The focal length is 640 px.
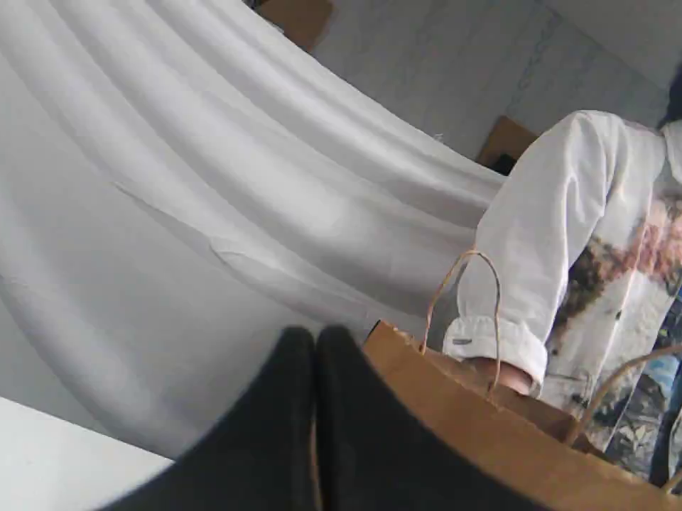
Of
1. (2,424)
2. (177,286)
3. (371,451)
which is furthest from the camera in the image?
(177,286)

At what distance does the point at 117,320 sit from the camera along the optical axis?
108.0 centimetres

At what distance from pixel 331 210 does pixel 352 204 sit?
0.05 meters

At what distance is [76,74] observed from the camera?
0.99 meters

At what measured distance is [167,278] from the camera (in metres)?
1.08

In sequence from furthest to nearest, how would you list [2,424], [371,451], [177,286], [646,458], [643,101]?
[643,101] → [177,286] → [646,458] → [2,424] → [371,451]

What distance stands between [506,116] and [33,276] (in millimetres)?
2321

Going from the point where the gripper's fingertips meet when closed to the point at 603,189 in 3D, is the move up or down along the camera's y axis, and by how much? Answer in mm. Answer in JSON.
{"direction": "up", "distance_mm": 109}

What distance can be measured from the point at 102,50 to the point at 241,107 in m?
0.24

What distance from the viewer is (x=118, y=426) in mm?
1123

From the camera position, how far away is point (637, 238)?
852 mm

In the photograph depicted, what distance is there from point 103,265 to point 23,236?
0.13 m

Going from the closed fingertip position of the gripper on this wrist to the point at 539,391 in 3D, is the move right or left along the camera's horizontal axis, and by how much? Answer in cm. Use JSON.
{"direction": "right", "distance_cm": 23.5}

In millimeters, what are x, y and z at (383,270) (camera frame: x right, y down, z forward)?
(80, 29, 1222)

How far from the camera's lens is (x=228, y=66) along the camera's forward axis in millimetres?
1048

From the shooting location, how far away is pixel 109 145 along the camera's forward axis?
1.02 meters

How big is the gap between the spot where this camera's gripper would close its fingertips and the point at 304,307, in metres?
1.06

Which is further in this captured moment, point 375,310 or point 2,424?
point 375,310

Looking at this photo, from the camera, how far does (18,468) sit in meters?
0.56

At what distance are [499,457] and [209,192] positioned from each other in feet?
2.78

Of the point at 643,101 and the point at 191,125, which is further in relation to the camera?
the point at 643,101

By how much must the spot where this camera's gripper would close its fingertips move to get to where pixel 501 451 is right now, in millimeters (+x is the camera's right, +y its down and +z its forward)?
(80, 71, 196)

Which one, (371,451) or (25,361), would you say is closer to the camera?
(371,451)

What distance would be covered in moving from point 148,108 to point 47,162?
0.591 ft

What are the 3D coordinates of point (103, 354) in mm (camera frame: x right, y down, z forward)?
(-406, 169, 1091)

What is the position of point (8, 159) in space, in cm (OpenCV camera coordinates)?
(-52.1, -15.1, 98.0)

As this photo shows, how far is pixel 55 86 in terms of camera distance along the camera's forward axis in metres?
0.98
